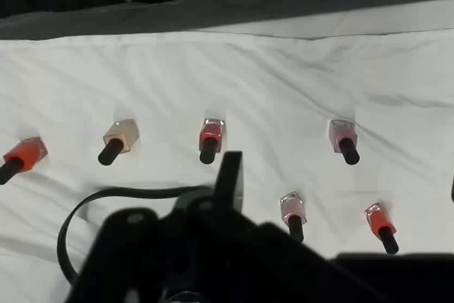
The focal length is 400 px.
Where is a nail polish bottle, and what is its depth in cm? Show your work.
Pixel: (29, 152)
Endpoints: (9, 151), (26, 171)
Size in the image = √((26 - 9)² + (171 - 151)²) = 26 px
Actual size ≈ 3.1 cm
Depth = focal length × actual size / size in the image = 400 × 3.1 / 26 = 47.7 cm
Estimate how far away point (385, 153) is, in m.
0.547
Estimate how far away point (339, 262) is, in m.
0.096
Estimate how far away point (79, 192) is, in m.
0.554
